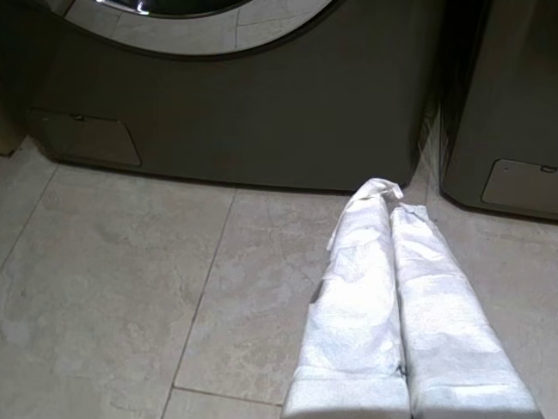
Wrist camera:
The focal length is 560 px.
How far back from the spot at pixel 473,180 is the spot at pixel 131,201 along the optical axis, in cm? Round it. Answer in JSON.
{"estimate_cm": 14}
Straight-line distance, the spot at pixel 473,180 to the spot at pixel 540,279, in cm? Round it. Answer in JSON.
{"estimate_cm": 20}
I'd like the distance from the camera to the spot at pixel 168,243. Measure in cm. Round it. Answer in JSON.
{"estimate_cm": 98}
